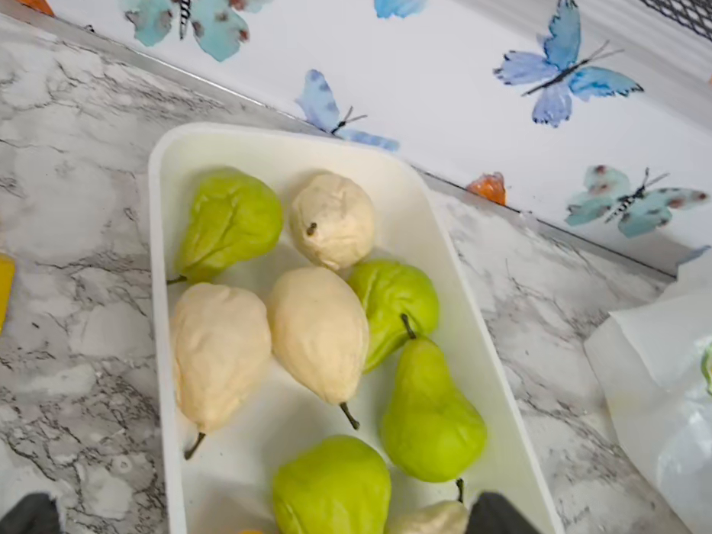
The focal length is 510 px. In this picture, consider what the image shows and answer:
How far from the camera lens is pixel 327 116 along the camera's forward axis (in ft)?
1.834

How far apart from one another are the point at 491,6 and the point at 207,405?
1.305 ft

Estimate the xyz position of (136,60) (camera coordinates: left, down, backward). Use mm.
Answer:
(223, -196, -474)

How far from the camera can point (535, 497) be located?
1.231 feet

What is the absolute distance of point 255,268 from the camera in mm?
400

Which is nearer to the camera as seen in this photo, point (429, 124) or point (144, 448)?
point (144, 448)

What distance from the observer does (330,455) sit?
31.4cm

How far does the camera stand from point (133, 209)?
38.2 centimetres

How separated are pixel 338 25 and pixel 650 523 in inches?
19.55

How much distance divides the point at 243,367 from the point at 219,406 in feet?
0.086

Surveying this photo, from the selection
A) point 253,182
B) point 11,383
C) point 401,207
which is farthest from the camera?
point 401,207

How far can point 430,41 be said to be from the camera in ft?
1.628

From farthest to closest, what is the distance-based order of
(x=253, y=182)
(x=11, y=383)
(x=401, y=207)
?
(x=401, y=207)
(x=253, y=182)
(x=11, y=383)

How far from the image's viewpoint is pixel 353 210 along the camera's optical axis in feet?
1.313

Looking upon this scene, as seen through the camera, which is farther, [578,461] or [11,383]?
[578,461]

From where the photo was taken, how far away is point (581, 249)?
672 millimetres

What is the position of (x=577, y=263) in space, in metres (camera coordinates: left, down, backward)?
(-0.246, -0.008, -0.659)

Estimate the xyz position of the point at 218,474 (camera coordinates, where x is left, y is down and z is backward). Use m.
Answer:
(0.091, 0.125, -0.331)

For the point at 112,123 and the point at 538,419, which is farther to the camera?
the point at 538,419

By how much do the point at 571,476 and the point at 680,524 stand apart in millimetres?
119

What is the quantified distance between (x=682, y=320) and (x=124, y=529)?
0.490 m

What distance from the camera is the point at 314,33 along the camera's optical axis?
0.481 metres
